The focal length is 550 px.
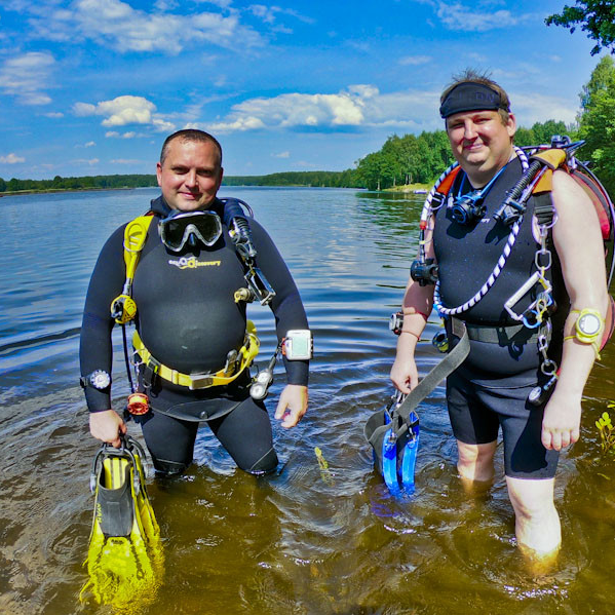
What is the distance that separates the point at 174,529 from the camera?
3968 millimetres

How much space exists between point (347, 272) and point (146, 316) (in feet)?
38.0

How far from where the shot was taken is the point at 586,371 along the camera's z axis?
259cm

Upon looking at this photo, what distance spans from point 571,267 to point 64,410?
5438 millimetres

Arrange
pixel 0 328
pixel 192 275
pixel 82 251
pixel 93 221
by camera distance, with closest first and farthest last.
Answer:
1. pixel 192 275
2. pixel 0 328
3. pixel 82 251
4. pixel 93 221

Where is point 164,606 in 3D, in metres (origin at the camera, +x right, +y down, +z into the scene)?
(-0.81, 1.71, 3.18)

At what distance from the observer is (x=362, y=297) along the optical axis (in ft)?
38.2

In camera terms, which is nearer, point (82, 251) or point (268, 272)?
point (268, 272)

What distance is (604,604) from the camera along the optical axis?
3014 millimetres

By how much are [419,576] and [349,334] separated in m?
5.64

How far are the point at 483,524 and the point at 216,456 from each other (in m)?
2.48

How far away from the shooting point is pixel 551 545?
3.15 metres

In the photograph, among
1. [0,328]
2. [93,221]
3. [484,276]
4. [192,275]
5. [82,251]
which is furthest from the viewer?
[93,221]

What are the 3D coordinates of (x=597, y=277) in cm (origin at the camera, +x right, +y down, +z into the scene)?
(140, -14, 258)

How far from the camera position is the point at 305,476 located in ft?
15.4

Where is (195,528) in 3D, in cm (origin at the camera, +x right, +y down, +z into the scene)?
(-80, 159, 398)

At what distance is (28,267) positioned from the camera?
16.8m

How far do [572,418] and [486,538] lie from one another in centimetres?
145

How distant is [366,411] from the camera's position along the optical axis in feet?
19.8

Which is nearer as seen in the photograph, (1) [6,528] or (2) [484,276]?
(2) [484,276]

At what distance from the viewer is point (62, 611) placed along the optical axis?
10.5 ft

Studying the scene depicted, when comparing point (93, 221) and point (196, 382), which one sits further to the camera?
point (93, 221)

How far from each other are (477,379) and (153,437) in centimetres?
224
